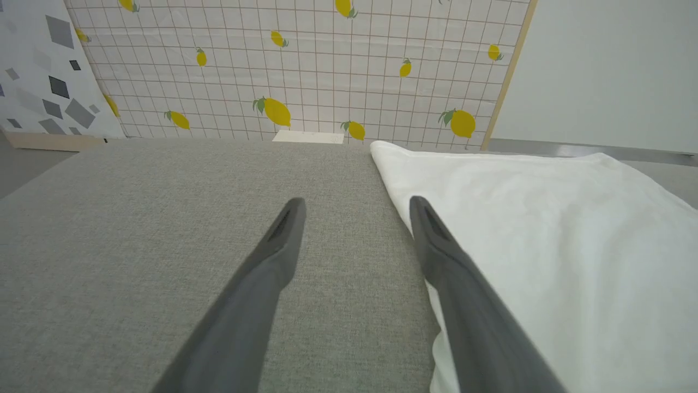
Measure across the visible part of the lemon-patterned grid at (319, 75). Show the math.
True size ≈ 126.0 cm
Edges: (96, 75), (504, 75)
Apparent size = 504 - 96 = 408 px
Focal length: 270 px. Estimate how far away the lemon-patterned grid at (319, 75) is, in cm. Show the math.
Distance = focal length × true size / apparent size = 270 × 126.0 / 408 = 83.4 cm
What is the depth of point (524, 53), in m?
0.863
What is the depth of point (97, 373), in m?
0.142
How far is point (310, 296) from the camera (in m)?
0.184
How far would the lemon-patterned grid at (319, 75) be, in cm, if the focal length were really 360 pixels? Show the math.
Distance = focal length × true size / apparent size = 360 × 126.0 / 408 = 111.2 cm
